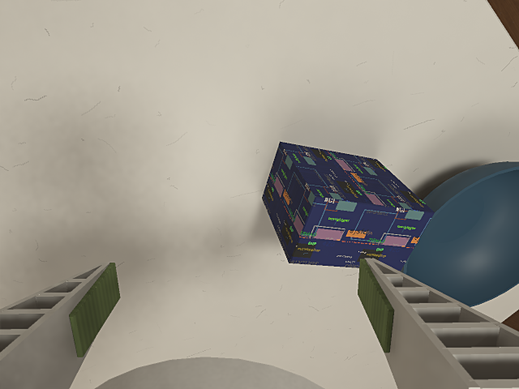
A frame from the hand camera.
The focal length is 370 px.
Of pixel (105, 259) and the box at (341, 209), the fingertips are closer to the box.
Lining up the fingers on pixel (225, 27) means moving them 1.4 centimetres to the left and 10.9 centimetres up.
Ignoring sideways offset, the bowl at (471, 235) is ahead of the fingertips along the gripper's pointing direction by 23.8 centimetres.
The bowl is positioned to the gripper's right.
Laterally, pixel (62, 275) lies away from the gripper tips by 16.3 centimetres to the left.
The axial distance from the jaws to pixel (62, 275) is 15.3 centimetres.
